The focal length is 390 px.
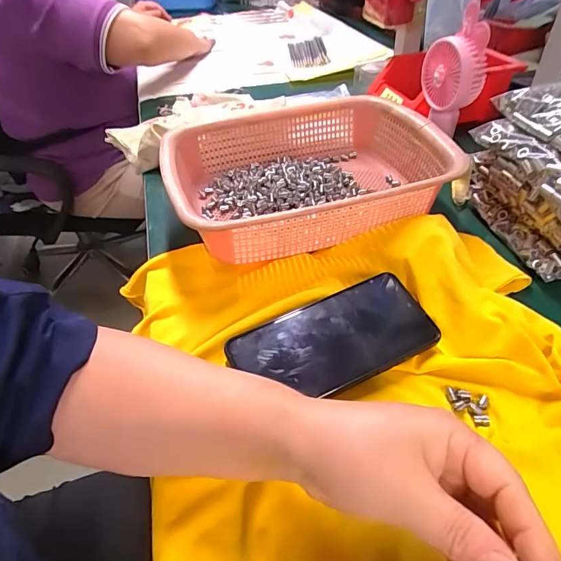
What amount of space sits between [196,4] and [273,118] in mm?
1225

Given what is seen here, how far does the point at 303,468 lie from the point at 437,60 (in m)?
0.460

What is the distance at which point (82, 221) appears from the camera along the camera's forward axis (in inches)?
41.57

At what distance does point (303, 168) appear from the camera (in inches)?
18.42

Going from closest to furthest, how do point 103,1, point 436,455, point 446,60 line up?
1. point 436,455
2. point 446,60
3. point 103,1

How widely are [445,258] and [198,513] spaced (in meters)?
0.271

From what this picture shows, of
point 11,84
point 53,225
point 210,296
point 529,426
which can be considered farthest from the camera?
point 53,225

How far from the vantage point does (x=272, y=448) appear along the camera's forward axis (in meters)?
0.205

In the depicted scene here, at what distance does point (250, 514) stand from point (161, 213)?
1.132ft

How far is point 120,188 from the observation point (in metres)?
0.993

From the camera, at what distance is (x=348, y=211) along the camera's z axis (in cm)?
36.7

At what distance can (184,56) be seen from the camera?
2.746ft

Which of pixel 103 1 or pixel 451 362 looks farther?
pixel 103 1

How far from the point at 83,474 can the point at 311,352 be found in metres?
0.338

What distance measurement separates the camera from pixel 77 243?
1404 mm

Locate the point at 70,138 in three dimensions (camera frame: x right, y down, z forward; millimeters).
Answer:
(-489, -331, 922)

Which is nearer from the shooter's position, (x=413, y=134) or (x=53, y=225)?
(x=413, y=134)

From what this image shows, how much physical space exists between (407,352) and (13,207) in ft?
3.759

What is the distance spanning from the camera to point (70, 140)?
927mm

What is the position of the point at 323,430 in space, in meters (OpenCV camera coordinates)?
(0.021, 0.075, 0.196)

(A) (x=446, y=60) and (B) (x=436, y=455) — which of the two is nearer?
(B) (x=436, y=455)

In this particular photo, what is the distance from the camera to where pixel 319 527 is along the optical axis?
238 millimetres

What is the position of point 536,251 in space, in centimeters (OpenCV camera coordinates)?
(24.4, -2.7, 37.5)
